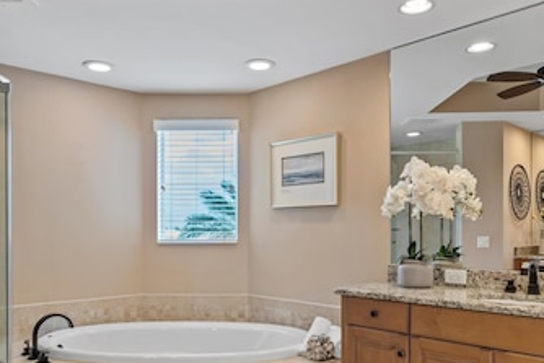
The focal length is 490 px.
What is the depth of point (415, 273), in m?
2.58
